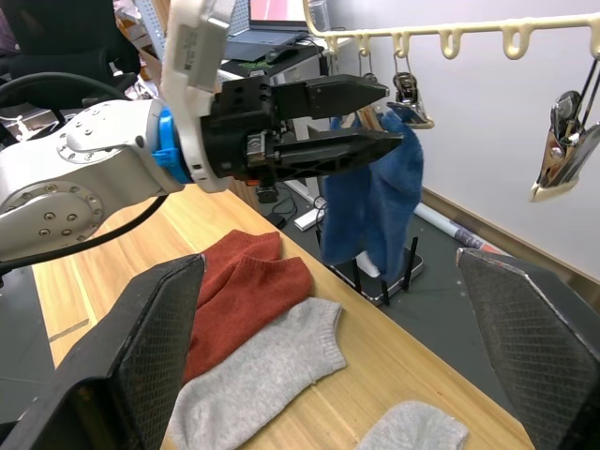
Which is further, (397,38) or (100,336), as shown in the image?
(397,38)

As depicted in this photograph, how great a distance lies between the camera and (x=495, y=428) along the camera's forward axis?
28.0cm

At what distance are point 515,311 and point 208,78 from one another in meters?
0.173

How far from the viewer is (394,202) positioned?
0.305 metres

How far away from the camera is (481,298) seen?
0.094m

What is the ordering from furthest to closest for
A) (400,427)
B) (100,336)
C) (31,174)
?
(400,427)
(31,174)
(100,336)

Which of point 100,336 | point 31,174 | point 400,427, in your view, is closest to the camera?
point 100,336

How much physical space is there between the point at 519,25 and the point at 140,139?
221 millimetres

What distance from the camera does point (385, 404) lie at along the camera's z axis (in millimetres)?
313

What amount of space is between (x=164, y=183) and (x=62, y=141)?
0.207 ft

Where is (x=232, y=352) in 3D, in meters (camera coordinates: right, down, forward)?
(-0.067, 0.125, 0.356)

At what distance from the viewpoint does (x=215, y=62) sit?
0.181m

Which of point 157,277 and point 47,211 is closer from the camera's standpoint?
point 157,277

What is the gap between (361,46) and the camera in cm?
29.6

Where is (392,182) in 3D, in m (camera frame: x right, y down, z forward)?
(0.071, -0.033, 0.284)

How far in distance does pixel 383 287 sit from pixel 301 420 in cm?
81.3

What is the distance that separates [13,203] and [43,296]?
1.155 feet

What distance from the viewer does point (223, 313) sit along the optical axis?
1.266 feet

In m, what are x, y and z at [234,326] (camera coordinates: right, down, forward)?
(-0.067, 0.104, 0.370)

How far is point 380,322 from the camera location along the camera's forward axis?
36.9cm

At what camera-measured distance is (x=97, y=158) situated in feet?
0.676

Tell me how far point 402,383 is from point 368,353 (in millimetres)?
41
